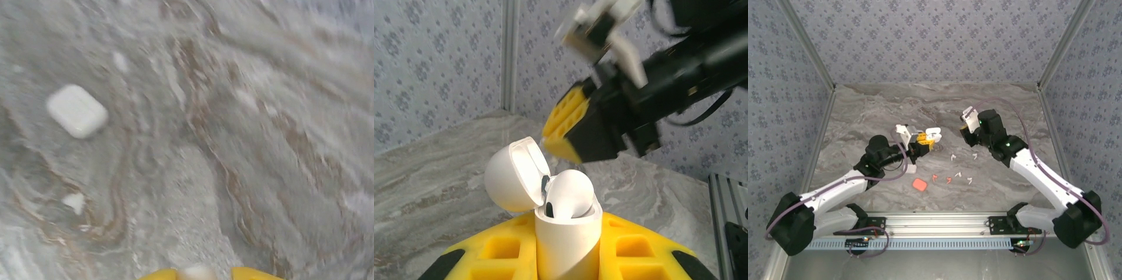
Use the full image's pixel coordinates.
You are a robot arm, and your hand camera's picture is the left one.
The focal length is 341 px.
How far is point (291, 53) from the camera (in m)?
0.45
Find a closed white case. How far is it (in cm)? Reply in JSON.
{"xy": [76, 109], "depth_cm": 34.1}
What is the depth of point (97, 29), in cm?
42.5
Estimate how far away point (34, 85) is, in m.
0.37
